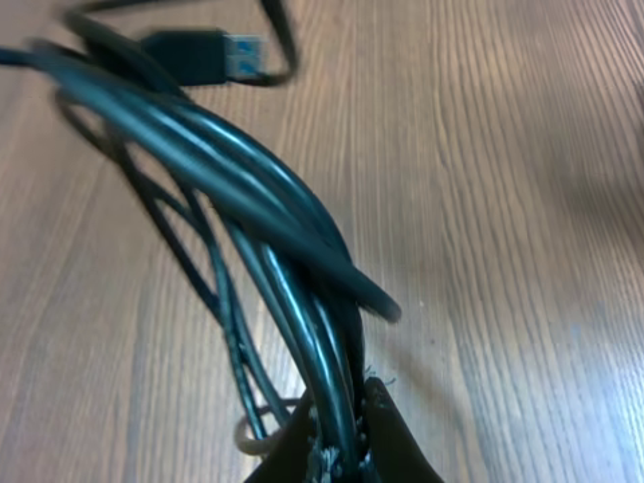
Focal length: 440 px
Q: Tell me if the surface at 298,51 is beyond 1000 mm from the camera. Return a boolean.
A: false
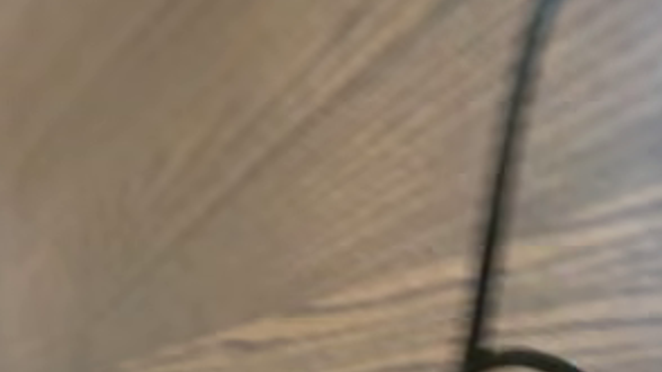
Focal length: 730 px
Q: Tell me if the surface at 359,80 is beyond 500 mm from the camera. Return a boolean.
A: false
